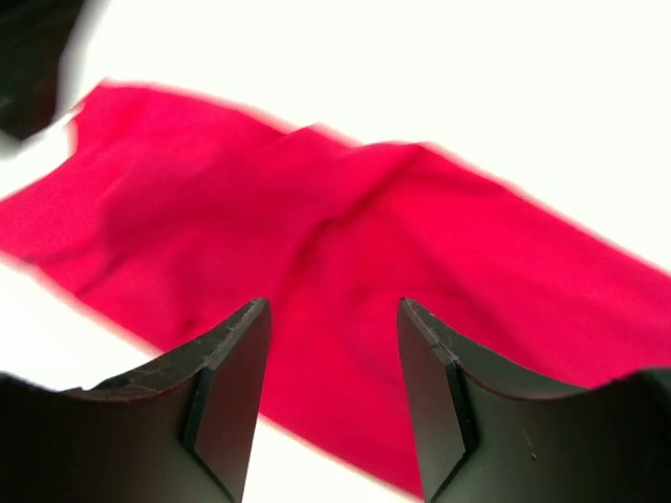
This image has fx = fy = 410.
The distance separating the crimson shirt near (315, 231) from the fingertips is 17 cm.
